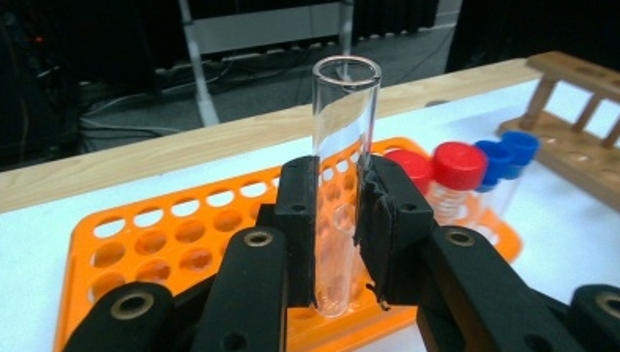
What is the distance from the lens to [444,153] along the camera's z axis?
14.1 cm

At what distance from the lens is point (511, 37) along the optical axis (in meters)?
1.166

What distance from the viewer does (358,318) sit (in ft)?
0.542

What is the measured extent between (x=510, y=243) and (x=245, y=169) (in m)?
0.218

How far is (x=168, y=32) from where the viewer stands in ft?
6.144

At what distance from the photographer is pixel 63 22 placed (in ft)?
4.901

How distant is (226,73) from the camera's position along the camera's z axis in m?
1.933

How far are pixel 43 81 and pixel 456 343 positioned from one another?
166.6 centimetres

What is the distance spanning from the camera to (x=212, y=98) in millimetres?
1728

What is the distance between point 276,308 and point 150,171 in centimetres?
33.5

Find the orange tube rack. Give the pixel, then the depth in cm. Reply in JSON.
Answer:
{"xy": [153, 245], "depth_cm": 20.3}

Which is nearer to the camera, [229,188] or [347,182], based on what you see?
[347,182]

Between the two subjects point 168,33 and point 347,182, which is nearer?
point 347,182

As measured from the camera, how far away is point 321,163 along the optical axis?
7.8cm

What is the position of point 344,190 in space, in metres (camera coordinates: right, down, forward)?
(0.008, 0.003, 0.083)

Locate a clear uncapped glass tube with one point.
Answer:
(344, 127)

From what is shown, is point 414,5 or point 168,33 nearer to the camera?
point 168,33

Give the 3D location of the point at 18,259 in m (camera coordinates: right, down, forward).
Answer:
(-0.210, 0.060, 0.243)

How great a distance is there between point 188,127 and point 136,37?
410mm
